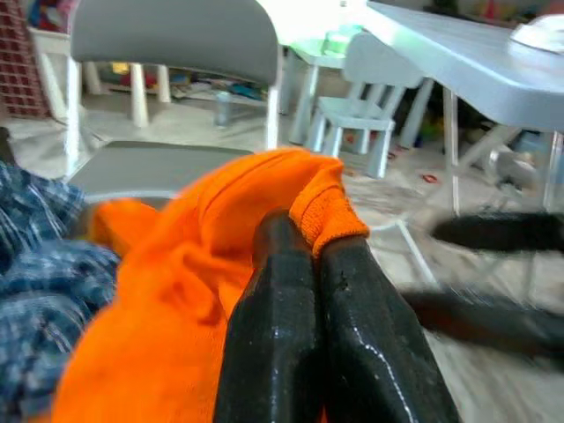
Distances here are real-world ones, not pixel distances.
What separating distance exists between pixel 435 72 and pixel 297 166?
1.862 ft

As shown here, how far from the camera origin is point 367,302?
0.195ft

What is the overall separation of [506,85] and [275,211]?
1.389ft

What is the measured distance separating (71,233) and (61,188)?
5.0 cm

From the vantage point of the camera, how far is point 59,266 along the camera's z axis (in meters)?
0.247

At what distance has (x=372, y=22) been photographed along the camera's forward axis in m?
0.872

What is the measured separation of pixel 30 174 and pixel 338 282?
14.93 inches

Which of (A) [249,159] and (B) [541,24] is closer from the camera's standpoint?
(A) [249,159]

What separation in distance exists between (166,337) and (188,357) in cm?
1.0

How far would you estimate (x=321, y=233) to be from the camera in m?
0.078

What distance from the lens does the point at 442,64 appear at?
54.3cm

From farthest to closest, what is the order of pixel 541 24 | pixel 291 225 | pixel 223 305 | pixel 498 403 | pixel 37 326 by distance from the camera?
pixel 498 403
pixel 541 24
pixel 37 326
pixel 223 305
pixel 291 225

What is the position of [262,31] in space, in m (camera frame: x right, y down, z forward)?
(-0.049, -0.392, 0.768)

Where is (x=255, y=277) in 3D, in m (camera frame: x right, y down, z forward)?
(-0.006, 0.012, 0.067)

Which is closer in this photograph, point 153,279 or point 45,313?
point 153,279

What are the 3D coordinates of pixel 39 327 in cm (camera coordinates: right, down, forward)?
(-13.0, 6.1, 18.9)

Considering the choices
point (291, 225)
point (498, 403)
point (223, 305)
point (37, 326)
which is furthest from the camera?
point (498, 403)

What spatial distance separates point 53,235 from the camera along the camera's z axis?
29.7cm

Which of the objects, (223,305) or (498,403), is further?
(498,403)

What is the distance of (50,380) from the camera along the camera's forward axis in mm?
174

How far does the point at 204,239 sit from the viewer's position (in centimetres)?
11.1

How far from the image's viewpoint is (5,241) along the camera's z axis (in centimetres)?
28.6
